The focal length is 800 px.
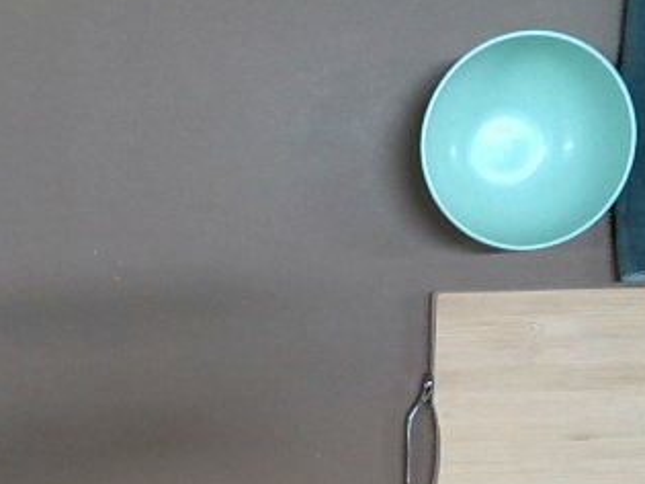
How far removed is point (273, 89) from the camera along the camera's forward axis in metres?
0.560

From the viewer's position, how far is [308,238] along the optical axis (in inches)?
22.31

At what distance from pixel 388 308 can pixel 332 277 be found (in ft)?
0.149

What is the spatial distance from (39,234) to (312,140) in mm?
204

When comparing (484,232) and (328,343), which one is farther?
(328,343)

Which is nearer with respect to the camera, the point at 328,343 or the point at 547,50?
the point at 547,50

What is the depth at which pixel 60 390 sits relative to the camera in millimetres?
561

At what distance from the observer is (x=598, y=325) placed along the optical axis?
0.571 meters

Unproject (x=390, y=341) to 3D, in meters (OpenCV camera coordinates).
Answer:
(0.048, 0.072, 0.574)

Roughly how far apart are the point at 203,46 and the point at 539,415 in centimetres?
34.9

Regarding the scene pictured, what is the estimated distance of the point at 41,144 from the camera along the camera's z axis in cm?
55.2

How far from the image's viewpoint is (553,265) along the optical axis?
0.578 m

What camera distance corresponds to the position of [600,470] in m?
0.576

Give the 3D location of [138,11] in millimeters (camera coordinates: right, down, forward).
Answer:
(-126, -155, 552)

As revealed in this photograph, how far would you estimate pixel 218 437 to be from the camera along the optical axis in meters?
0.569

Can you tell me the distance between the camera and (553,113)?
0.554 m

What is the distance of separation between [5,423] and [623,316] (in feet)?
1.485

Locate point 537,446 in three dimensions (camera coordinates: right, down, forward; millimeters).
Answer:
(154, 147, 573)

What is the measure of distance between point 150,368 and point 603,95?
13.89 inches

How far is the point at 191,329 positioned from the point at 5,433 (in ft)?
0.533
